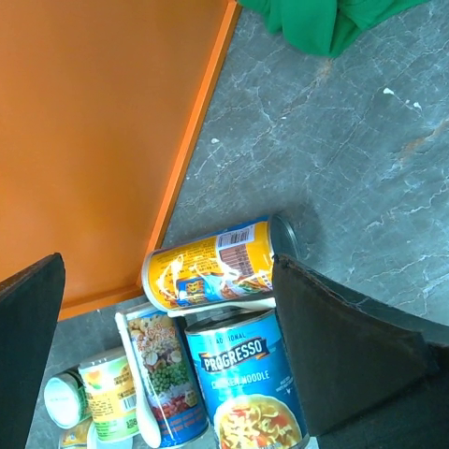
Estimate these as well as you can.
How far is it from the fingertips to the white spoon at (x=149, y=429)? Reply in plain English.
0.275 m.
Looking down the gripper's axis, how far ahead of the tips is the can at (x=237, y=348)? Reply in plain English.
0.027 m in the pointing direction.
Compared with the jaws, is the can at (x=237, y=348) on the left or the right? Reply in plain English.
The answer is right.
